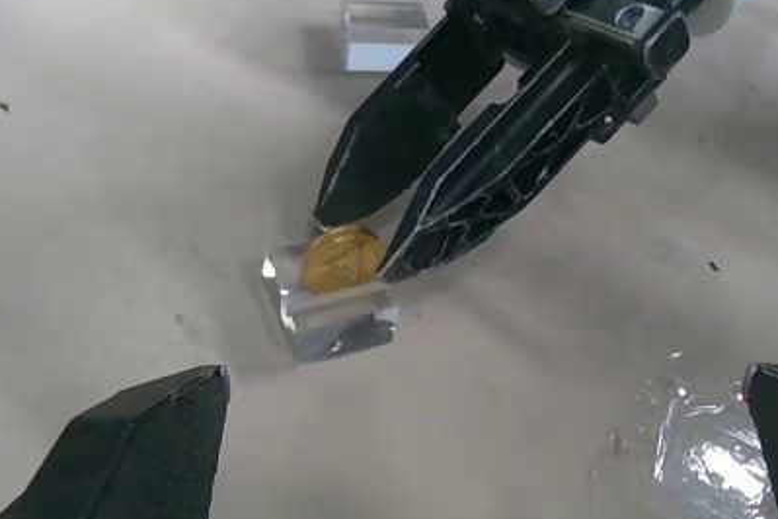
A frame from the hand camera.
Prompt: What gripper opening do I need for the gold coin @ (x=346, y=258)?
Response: 1.6 cm

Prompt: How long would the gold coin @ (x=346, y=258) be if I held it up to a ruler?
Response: 2.3 cm

